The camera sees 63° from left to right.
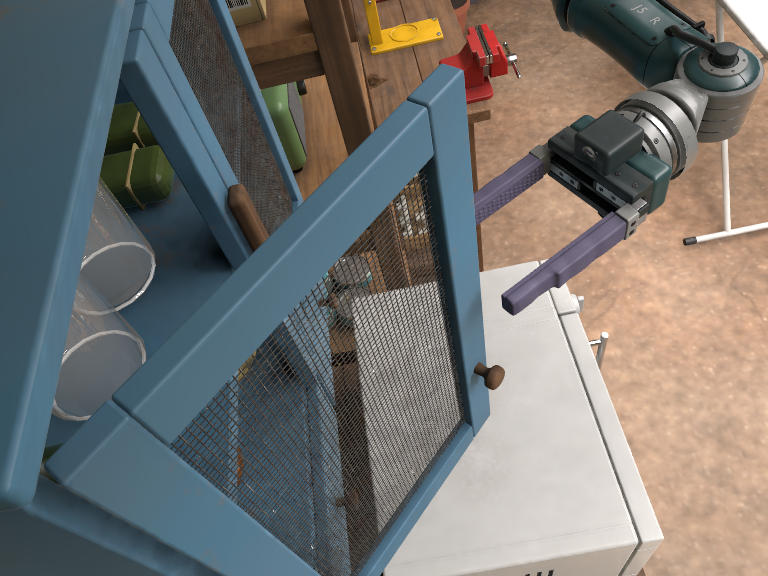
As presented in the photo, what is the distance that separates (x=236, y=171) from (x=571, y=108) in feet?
8.693

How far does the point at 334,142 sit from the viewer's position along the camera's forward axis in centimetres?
117.4

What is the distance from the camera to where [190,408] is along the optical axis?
0.241 metres

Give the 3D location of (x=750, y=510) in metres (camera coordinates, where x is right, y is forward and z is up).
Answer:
(1.052, 1.805, -0.638)

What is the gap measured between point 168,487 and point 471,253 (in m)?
0.229

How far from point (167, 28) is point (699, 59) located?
376 millimetres

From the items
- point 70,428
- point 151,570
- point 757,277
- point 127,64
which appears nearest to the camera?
point 151,570

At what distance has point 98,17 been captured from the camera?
12.82 inches

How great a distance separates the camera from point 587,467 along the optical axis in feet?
2.767

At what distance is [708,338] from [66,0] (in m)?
2.218

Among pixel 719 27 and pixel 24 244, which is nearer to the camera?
pixel 24 244

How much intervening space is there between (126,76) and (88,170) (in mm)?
123

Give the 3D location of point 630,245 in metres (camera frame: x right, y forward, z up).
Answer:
(0.941, 2.401, 0.162)

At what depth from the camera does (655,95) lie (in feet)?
1.465

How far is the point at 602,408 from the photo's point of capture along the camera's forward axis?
2.916 feet

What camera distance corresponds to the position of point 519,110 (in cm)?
294.4

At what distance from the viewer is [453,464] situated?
581 millimetres

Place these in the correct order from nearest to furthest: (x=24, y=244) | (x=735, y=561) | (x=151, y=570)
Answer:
(x=24, y=244), (x=151, y=570), (x=735, y=561)

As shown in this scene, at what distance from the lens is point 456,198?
34.9cm

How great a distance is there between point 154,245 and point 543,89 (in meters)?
2.797

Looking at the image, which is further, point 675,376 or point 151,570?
point 675,376

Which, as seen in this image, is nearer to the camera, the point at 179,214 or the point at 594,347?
the point at 179,214

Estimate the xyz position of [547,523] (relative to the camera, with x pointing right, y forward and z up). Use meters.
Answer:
(0.211, 0.811, -0.304)
